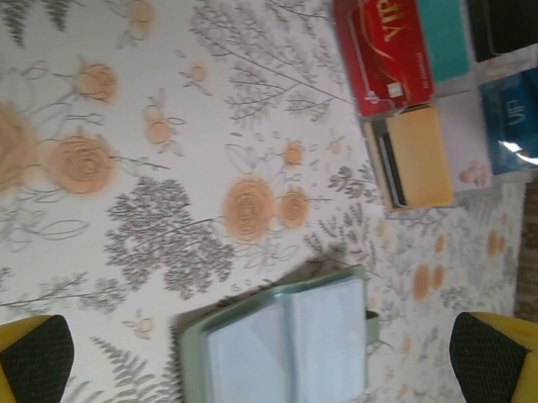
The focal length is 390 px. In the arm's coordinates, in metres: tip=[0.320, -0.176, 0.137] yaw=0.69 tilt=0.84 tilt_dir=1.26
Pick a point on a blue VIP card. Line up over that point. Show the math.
Blue VIP card: pixel (522, 117)
Going straight down, the gripper lands at: (82, 258)
Gap right in the image: about 0.320 m
Gap up in the image: about 0.080 m
Image right, in the arm's axes = (cos(yaw), sin(yaw)) = (cos(0.69), sin(0.69)) = (0.771, 0.637)
Image up, in the arm's axes = (-sin(yaw), cos(yaw)) = (-0.637, 0.771)
Move = gap right * image right + gap up * image up = 0.320 * (0.771, 0.637) + 0.080 * (-0.637, 0.771) = (0.196, 0.266) m
Goal = tip + move = (0.320, -0.176) + (0.196, 0.266) = (0.516, 0.090) m
Distance to move = sqrt(0.196^2 + 0.266^2) = 0.330 m
Lined up already (within 0.02 m)? 0.330 >= 0.02, so no
